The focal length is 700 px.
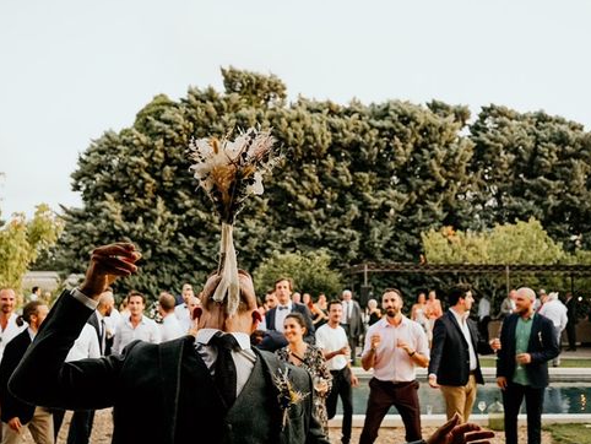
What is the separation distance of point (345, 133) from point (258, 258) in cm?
744

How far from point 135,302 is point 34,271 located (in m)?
50.2

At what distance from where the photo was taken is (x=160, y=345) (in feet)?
7.69

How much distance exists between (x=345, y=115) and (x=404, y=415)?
28289 millimetres

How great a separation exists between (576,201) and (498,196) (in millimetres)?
3792

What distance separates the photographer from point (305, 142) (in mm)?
33710

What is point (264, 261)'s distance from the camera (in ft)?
107

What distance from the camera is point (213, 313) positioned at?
2.53 m

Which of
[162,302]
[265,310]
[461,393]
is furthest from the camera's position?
[265,310]

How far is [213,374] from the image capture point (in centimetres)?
234

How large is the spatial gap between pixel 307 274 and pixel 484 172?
44.6 feet

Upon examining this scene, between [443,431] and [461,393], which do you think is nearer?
[443,431]

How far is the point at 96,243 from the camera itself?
3155 centimetres

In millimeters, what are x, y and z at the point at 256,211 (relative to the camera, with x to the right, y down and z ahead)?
(-1860, -501, 33434)

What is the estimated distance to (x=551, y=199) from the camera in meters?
35.7

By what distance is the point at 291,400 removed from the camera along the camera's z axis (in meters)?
2.38

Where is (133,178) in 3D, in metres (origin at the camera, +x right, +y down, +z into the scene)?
(-7.59, -2.04, 32.35)

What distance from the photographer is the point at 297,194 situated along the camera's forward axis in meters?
33.6

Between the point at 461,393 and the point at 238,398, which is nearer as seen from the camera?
the point at 238,398

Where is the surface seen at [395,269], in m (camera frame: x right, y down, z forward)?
(3.57, 1.69, 25.02)

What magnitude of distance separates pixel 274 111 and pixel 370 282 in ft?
31.3

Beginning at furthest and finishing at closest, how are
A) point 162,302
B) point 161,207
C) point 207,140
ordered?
point 161,207 > point 162,302 > point 207,140

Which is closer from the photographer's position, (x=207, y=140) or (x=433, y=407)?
(x=207, y=140)
